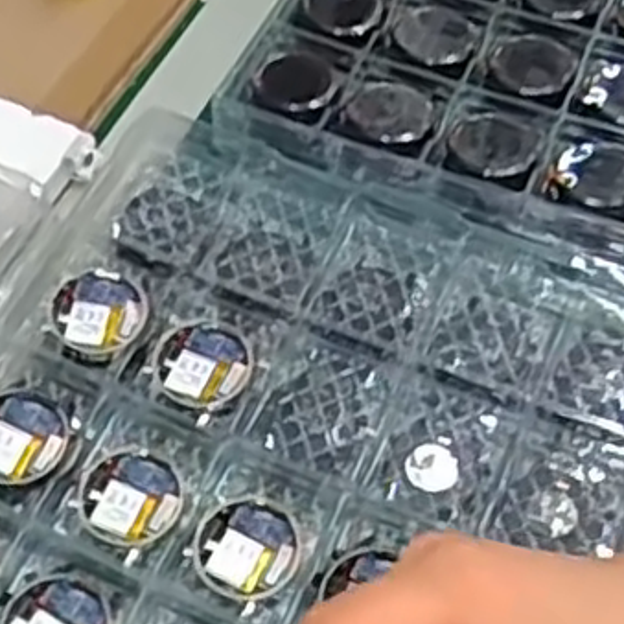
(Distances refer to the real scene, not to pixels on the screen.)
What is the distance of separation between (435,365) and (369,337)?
34 mm

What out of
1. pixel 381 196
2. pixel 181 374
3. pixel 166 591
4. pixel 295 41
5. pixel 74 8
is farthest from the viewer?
pixel 74 8

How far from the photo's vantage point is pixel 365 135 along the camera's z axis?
2.027ft

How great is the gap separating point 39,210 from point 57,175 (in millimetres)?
66

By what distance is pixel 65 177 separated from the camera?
24.81 inches

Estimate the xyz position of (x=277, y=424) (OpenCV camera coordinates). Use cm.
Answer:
(-1.6, 5.1, 51.8)

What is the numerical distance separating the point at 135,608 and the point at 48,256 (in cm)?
18.1

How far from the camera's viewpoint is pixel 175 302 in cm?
55.0

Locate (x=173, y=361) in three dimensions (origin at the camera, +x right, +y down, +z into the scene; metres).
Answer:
(-0.063, 0.023, 0.528)

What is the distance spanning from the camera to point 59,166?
24.59 inches

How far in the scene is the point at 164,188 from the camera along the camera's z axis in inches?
23.05

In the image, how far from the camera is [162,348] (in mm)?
530

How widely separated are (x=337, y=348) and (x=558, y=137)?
0.617 ft

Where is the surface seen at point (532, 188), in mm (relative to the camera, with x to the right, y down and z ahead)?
(115, -64, 595)

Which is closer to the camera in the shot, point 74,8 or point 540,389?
point 540,389

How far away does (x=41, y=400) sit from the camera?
0.519m

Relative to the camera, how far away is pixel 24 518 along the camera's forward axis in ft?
1.617

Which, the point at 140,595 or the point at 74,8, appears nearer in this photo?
the point at 140,595

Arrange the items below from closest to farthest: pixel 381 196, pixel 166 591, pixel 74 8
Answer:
1. pixel 166 591
2. pixel 381 196
3. pixel 74 8

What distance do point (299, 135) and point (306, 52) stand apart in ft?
0.238

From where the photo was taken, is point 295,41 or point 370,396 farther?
point 295,41

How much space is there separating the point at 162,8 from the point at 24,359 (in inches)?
12.03

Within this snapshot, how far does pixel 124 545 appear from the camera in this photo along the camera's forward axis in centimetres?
48.6
